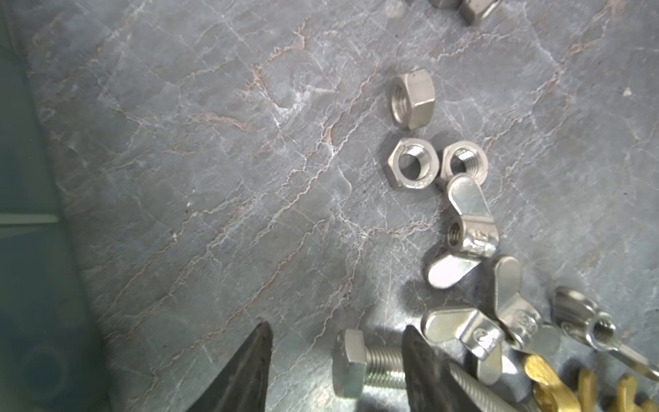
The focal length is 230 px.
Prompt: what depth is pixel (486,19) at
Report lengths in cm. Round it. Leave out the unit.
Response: 13

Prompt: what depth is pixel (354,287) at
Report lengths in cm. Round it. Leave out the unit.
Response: 11

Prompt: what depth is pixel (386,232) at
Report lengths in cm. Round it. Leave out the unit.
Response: 12

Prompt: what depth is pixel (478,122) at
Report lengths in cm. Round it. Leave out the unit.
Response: 12

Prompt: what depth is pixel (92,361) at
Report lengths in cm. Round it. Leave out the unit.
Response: 10

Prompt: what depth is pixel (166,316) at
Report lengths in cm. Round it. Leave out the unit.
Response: 11

